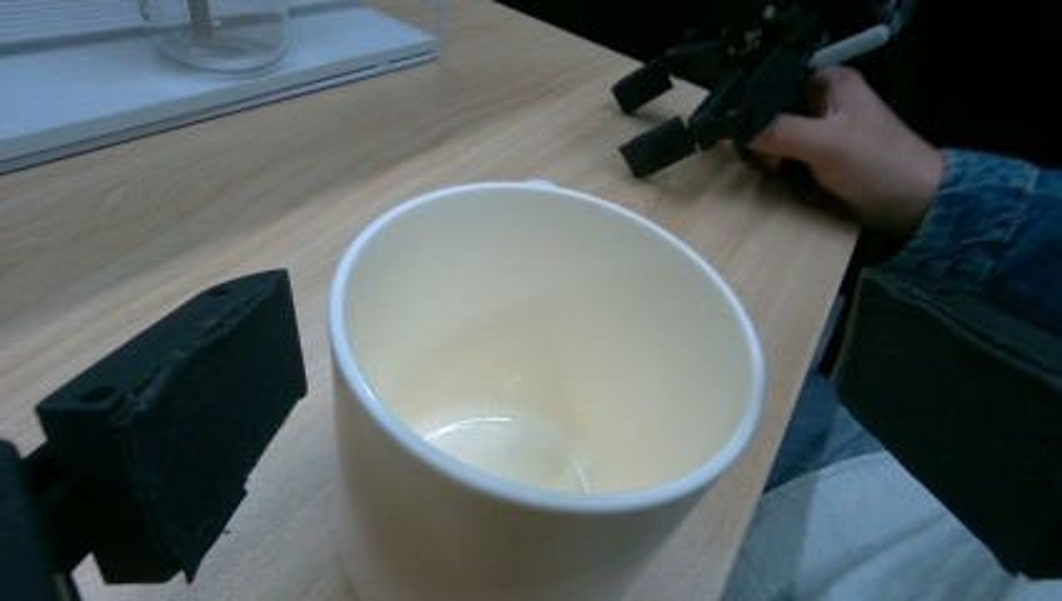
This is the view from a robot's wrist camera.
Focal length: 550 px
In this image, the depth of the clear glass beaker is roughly 27.7cm.
